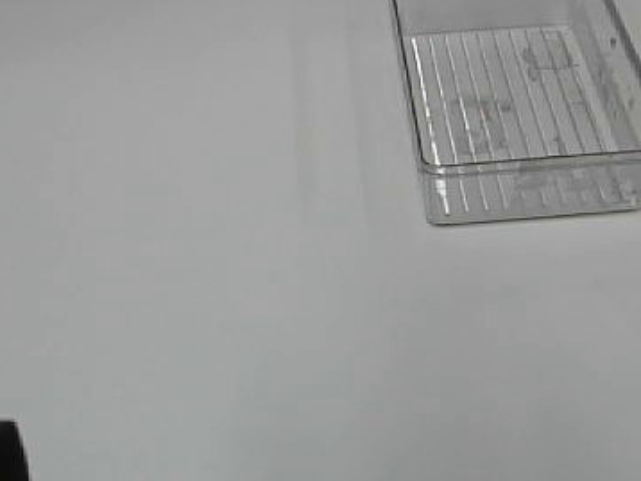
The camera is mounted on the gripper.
What depth does the camera see the point at 104,15 at?
1. 94.6 cm
2. 41.2 cm
3. 62.4 cm
3. 62.4 cm
What depth does the camera see the point at 81,74 at?
1. 58.2 cm
2. 119.1 cm
1. 58.2 cm
What depth does the camera see the point at 369,267 at?
1. 46.0 cm
2. 77.6 cm
3. 27.3 cm
4. 16.2 cm
1. 46.0 cm
What depth does the camera see the point at 557,340 at?
1. 42.0 cm
2. 70.6 cm
3. 24.9 cm
1. 42.0 cm
What depth does the camera see the point at 462,67 at?
1. 56.7 cm
2. 94.2 cm
3. 260.4 cm
4. 156.7 cm
1. 56.7 cm
What depth does the camera see the point at 15,276 at?
1. 47.1 cm
2. 71.3 cm
1. 47.1 cm
i need the depth for the point at 412,335
1. 42.9 cm
2. 77.3 cm
1. 42.9 cm
Kindly provide the distance between the point at 462,67 and the point at 369,267.
1. 17.8 cm
2. 35.9 cm
3. 72.5 cm
4. 146.1 cm
1. 17.8 cm
